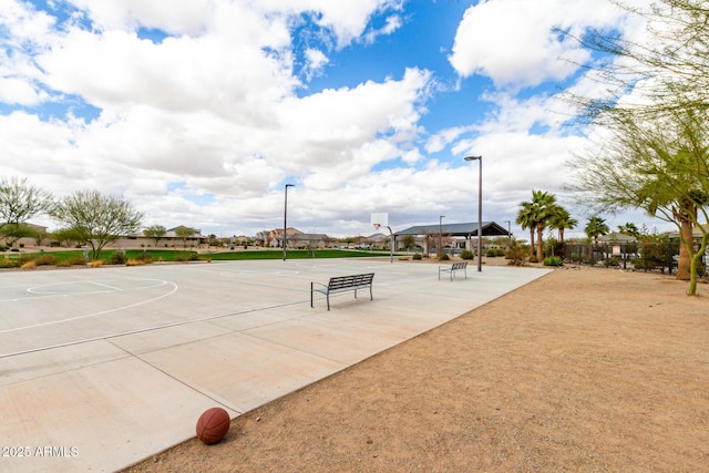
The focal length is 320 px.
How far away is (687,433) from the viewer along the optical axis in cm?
317

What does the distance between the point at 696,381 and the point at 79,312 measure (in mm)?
12470

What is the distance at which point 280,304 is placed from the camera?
31.3ft

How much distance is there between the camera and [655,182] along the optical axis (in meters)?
11.2

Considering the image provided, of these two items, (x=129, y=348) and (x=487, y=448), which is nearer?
(x=487, y=448)

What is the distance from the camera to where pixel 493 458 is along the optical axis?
9.21 feet

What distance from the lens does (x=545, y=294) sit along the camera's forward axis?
1237 cm

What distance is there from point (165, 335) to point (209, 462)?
174 inches

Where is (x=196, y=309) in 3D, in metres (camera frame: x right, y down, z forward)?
(-4.34, 2.01, 8.75)

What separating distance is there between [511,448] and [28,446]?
443 cm

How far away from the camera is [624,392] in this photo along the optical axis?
405 cm

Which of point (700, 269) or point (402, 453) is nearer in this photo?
point (402, 453)

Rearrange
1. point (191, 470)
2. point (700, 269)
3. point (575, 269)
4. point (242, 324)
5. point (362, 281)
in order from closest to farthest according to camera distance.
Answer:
point (191, 470), point (242, 324), point (362, 281), point (700, 269), point (575, 269)

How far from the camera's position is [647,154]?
9.84 meters

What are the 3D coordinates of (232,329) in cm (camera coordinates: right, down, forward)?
(-260, 198, 677)

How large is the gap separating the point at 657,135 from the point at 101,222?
40557mm

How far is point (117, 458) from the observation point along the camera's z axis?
2.77m

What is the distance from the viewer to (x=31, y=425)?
10.5ft

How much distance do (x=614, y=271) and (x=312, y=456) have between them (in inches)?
1060

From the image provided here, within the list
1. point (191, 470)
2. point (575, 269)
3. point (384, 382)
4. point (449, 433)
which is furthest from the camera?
point (575, 269)

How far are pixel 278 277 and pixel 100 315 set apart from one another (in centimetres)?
898

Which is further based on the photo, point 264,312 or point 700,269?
point 700,269

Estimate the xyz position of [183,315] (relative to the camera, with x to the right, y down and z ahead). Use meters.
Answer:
(-4.35, 2.00, 8.10)
